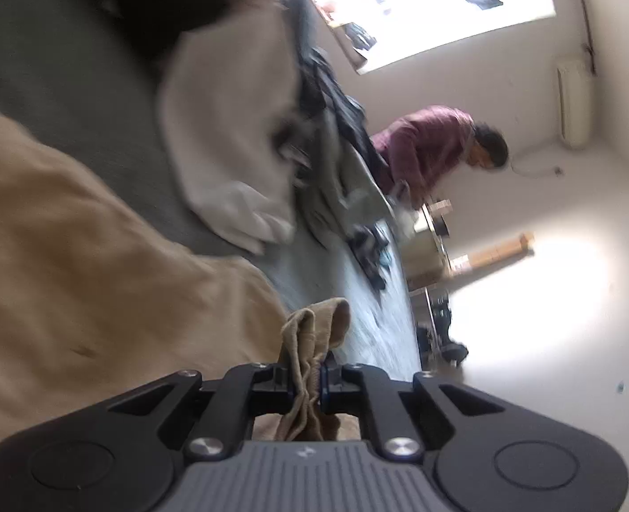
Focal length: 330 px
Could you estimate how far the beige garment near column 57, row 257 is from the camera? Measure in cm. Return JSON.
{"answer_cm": 13}

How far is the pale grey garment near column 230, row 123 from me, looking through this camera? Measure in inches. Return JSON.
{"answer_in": 12}

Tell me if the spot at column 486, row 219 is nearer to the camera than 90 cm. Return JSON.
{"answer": false}

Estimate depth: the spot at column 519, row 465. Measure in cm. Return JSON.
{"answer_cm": 5}

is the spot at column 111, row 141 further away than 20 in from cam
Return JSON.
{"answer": false}

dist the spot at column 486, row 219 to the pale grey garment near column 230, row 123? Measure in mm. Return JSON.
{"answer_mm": 2411}

